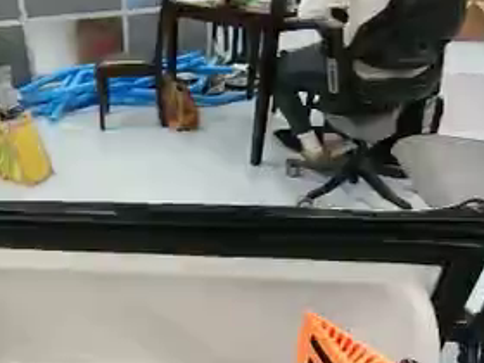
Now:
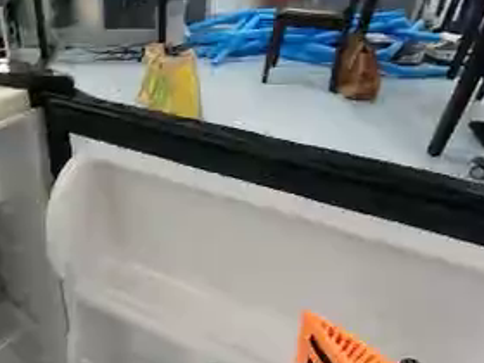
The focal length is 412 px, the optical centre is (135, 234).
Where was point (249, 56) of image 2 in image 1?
[83, 108]
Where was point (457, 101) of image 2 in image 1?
[259, 117]
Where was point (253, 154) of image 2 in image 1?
[99, 226]
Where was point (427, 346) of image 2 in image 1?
hidden
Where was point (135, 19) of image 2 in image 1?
out of view
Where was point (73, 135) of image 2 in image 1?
out of view
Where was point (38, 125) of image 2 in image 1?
out of view
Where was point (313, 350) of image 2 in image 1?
on the gripper
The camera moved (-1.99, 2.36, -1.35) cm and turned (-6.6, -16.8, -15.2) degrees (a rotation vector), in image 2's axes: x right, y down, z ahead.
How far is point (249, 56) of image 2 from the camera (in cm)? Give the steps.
Match in image 1: (83, 108)
Lens distortion: small
Corrected for the turn = (83, 108) rotated by (6.6, 16.8, 15.2) degrees = (248, 58)
Parallax in y = 58 - 56 = 2 px, too small to triangulate
Depth ~ 315.0 cm
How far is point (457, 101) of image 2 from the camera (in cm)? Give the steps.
Match in image 1: (259, 117)
Lens distortion: small
Corrected for the turn = (259, 117) rotated by (6.6, 16.8, 15.2) degrees = (457, 103)
Parallax in y = 103 - 101 = 2 px, too small to triangulate
Depth ~ 178.0 cm
